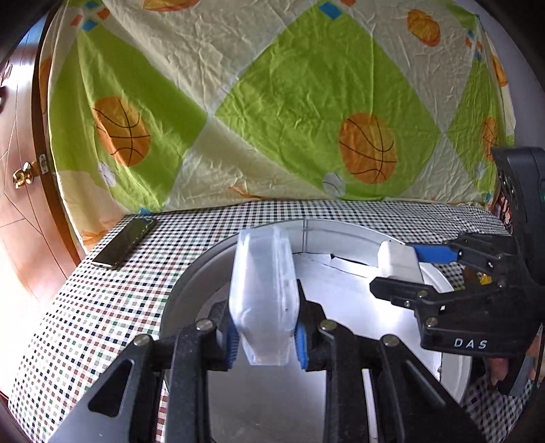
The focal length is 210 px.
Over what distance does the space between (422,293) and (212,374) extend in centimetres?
17.4

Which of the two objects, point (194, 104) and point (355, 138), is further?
point (355, 138)

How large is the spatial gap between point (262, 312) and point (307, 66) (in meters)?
0.390

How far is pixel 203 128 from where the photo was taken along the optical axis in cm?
35.0

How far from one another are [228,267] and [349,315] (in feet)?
0.469

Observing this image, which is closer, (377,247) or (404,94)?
(377,247)

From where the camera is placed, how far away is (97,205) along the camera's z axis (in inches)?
15.73

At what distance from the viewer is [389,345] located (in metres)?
0.061

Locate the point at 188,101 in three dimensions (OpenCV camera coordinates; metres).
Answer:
(-0.145, -0.246, 0.312)

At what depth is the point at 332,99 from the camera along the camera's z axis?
31.4 cm

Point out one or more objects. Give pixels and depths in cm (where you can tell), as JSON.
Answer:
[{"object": "round metal tin", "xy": [191, 272], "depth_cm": 18.9}, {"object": "checked tablecloth", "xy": [103, 306], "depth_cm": 20.7}, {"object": "basketball-print sheet", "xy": [272, 103], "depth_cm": 31.7}, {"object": "dark phone", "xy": [125, 242], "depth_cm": 32.9}, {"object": "clear plastic box", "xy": [264, 292]}]

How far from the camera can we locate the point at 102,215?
0.416 m

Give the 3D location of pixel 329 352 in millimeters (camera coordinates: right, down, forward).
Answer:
(23, 45, 66)

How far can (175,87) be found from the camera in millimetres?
292

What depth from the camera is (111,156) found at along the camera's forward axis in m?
0.324

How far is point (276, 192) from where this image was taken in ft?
1.458

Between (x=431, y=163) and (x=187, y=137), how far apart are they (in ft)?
1.877

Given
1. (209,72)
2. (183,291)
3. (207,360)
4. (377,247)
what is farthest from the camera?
(209,72)
